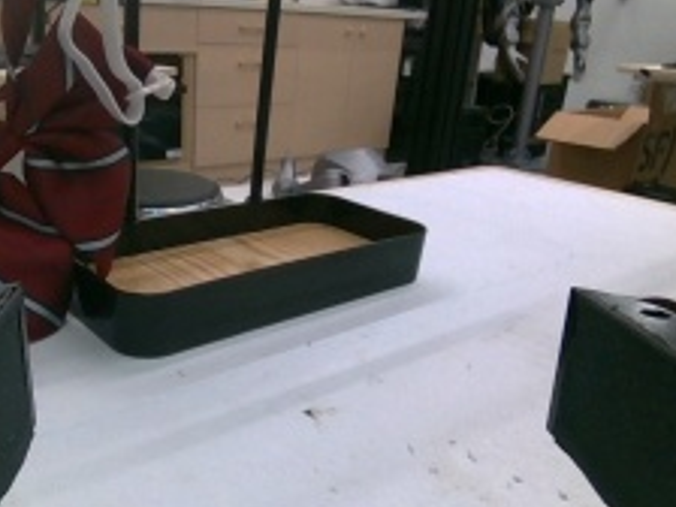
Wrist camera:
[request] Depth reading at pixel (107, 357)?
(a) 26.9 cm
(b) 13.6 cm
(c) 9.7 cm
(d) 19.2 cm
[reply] a
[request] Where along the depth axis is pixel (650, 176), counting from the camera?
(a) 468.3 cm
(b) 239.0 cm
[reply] b
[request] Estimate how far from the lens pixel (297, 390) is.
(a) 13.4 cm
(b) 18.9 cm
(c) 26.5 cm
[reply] c
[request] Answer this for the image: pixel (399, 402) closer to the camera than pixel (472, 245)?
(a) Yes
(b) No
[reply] a
